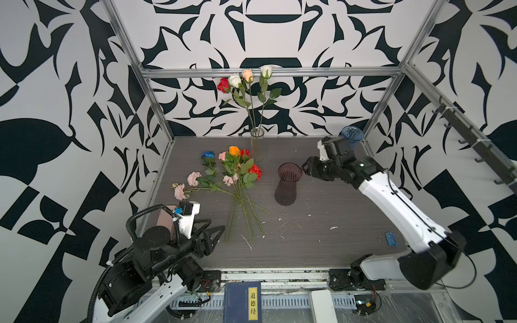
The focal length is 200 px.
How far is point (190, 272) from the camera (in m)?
0.651
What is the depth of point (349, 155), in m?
0.579
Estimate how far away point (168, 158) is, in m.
1.187
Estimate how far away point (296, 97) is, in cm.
108.1
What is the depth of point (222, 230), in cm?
59.4
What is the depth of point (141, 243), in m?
0.428
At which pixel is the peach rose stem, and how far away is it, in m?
(248, 74), 0.884 m
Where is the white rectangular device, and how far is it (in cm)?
(322, 305), 66.4 cm
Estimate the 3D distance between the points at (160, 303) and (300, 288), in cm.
46.3
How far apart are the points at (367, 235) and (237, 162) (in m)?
0.679
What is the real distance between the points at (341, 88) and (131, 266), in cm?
110.0
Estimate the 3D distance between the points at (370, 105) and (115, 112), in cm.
123.3
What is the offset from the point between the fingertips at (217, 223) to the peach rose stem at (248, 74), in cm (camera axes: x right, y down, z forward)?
8.1, -56.2, 25.7
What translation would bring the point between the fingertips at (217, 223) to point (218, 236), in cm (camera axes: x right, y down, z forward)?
1.4, 2.3, -4.4
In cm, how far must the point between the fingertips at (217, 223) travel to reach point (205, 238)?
8.9
